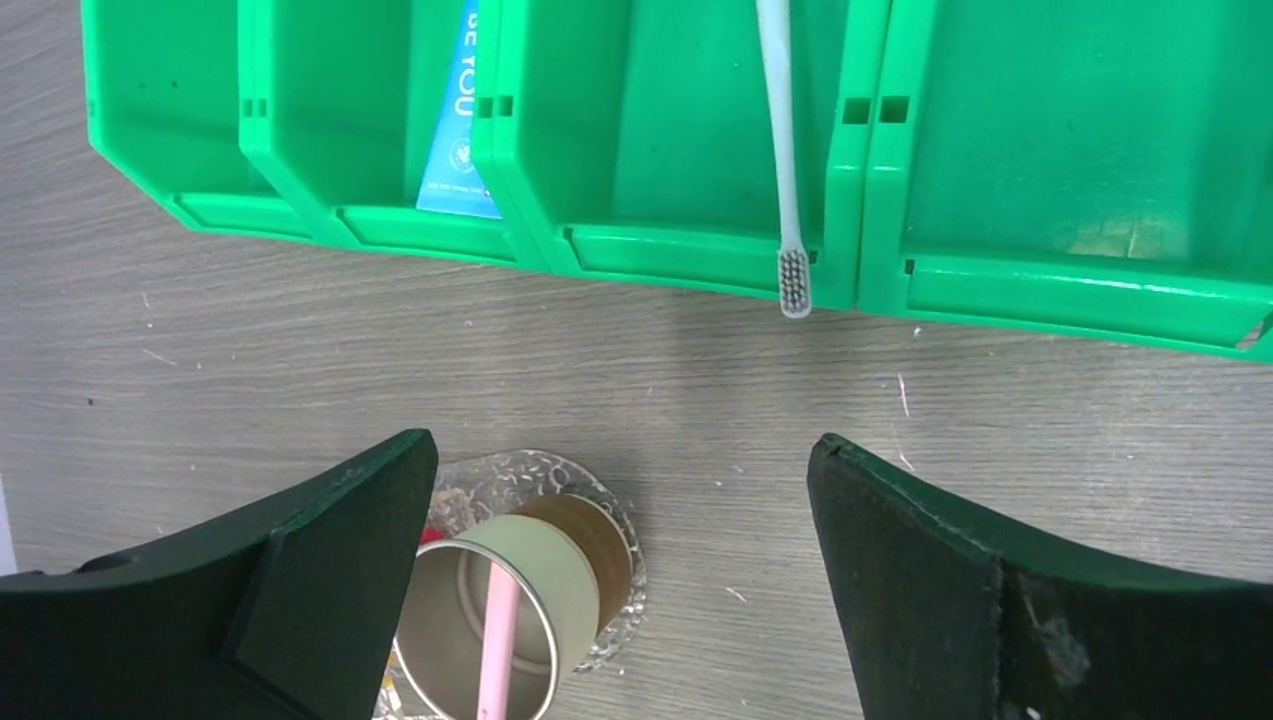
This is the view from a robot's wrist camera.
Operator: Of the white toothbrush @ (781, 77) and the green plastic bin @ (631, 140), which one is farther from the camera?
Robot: The green plastic bin
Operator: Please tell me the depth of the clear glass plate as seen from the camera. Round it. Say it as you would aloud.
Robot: Thirty-four centimetres
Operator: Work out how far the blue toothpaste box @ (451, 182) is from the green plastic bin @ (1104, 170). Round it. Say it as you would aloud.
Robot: Twenty-four centimetres
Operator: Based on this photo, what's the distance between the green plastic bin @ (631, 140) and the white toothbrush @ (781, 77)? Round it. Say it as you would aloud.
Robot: Eight centimetres
